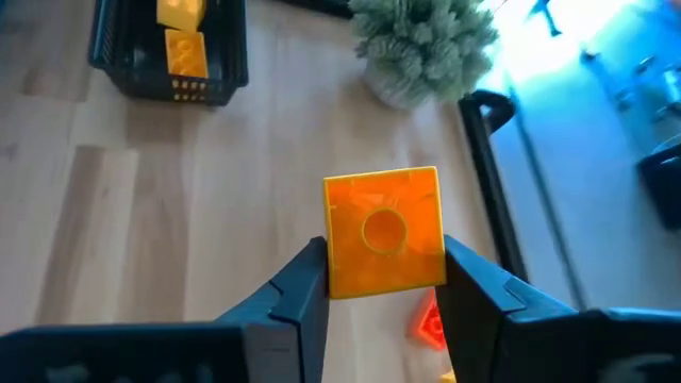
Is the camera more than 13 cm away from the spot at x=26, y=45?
yes
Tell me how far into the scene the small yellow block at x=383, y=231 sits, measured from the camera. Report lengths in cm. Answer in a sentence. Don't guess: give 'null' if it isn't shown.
I'd say 9.0 cm.
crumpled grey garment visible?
no
